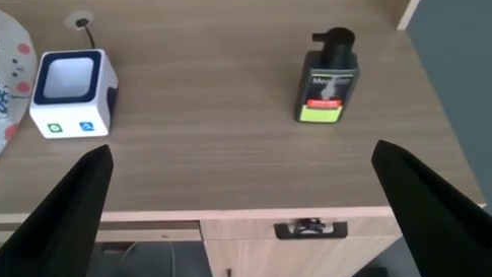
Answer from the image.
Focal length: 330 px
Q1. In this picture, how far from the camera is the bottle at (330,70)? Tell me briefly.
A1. From where the picture was taken, the bottle at (330,70) is about 38.4 cm away.

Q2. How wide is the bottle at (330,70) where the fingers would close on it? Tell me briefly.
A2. The true width of the bottle at (330,70) is 6.5 cm.

